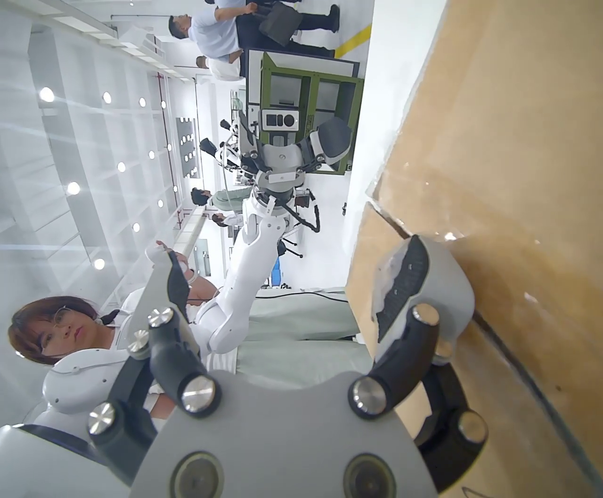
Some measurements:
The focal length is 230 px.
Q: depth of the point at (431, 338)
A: Looks like 7 centimeters.
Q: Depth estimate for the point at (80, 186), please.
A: About 373 centimeters from the camera.
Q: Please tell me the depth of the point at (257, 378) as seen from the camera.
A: It's 69 centimeters away.
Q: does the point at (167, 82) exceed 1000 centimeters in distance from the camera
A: No.
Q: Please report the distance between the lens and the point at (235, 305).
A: Roughly 44 centimeters from the viewpoint.
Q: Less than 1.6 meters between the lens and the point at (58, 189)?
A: No.
